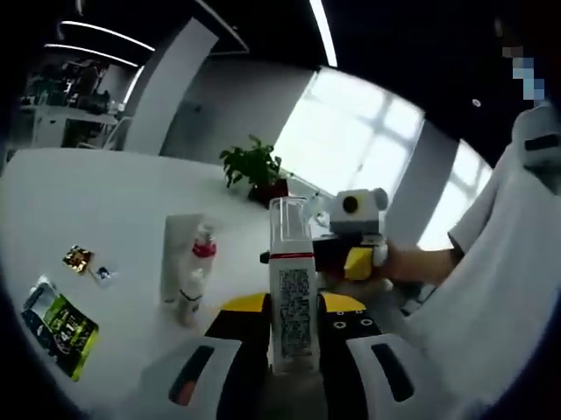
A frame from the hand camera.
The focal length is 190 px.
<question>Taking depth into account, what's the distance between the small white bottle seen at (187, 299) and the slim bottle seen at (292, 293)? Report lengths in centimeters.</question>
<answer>19.3 centimeters</answer>
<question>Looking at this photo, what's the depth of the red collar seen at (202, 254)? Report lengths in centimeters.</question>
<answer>25.4 centimeters</answer>
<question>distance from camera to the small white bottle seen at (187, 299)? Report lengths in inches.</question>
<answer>8.3 inches</answer>
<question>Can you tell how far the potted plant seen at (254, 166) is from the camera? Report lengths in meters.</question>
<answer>1.000 meters</answer>
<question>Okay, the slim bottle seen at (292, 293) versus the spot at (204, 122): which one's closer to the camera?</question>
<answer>The slim bottle seen at (292, 293)</answer>
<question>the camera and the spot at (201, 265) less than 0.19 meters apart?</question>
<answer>No</answer>
